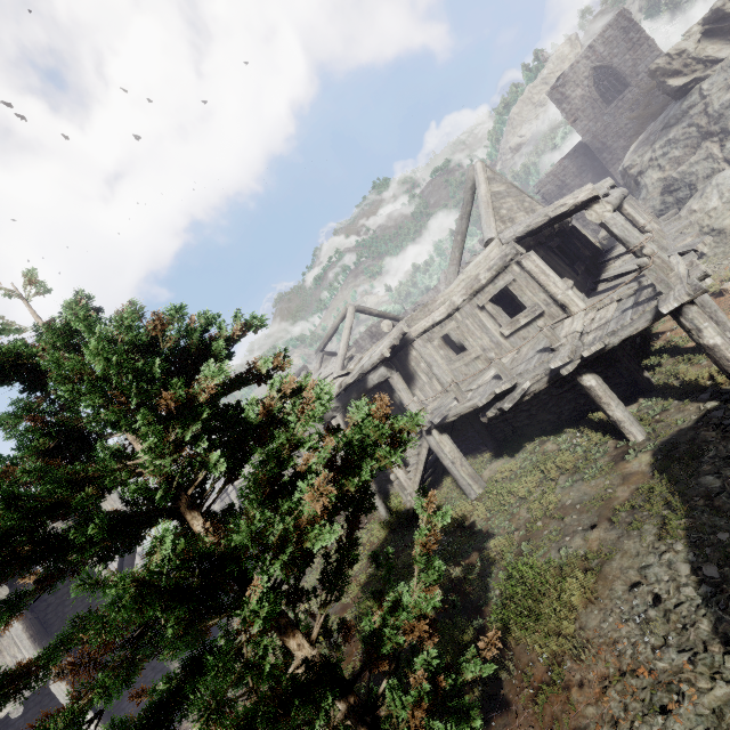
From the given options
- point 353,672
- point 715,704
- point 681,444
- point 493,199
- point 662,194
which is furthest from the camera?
point 662,194

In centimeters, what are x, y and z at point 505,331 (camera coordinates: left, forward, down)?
(-434, 1123, -104)

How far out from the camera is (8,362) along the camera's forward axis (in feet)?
10.8

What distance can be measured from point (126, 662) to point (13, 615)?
1.96m

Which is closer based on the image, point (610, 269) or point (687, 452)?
point (687, 452)

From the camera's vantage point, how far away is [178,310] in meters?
3.48

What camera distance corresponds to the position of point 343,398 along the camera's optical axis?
1355 cm

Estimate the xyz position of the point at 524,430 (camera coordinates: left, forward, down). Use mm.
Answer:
(-5316, 12195, 2191)

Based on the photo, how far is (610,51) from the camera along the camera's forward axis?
25.6 m

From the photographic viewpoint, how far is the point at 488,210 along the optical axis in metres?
11.5

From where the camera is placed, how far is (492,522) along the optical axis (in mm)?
9641

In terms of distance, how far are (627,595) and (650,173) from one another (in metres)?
20.1

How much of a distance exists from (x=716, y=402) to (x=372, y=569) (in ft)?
33.9

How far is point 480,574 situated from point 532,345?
633 cm

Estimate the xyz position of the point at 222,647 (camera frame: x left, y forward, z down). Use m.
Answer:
(1.17, 3.02, 2.34)

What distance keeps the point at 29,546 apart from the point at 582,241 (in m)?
19.6

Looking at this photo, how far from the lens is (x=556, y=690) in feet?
16.5

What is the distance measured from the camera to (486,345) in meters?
11.9

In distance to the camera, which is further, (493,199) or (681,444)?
(493,199)

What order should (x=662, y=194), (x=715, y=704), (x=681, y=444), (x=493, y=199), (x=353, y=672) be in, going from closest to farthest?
(x=715, y=704) → (x=681, y=444) → (x=353, y=672) → (x=493, y=199) → (x=662, y=194)

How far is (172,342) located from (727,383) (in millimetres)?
10225

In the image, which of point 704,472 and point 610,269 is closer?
point 704,472

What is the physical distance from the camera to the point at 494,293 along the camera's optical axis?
11.0 metres
